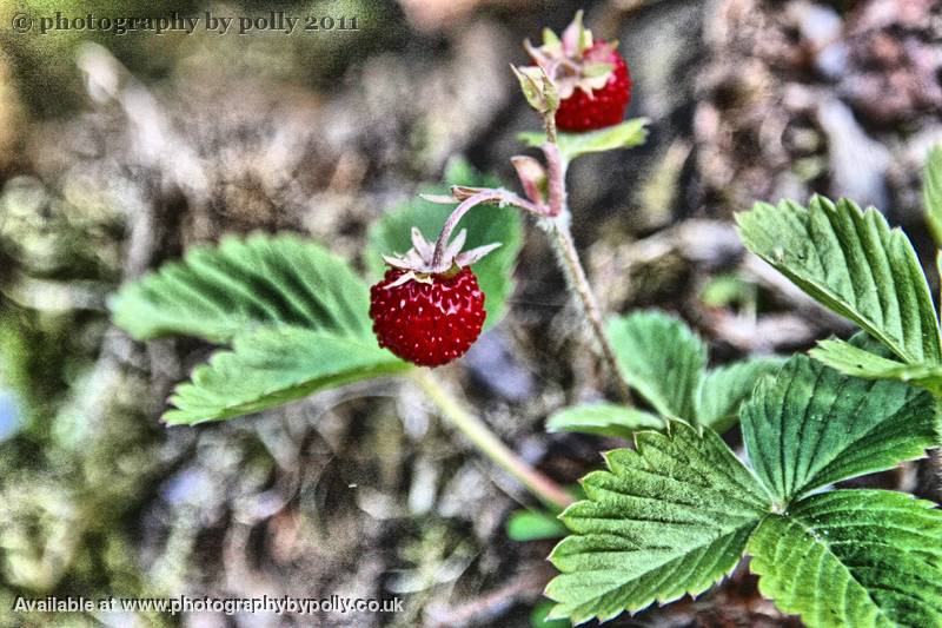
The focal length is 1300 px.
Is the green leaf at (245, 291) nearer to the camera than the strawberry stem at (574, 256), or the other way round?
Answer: strawberry stem
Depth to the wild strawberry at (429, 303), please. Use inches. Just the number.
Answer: 5.1
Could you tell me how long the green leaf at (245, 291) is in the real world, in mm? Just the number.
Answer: 33
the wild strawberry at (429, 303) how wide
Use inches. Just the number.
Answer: 0.5
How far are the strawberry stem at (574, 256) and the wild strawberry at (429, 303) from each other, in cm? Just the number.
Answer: 1.8
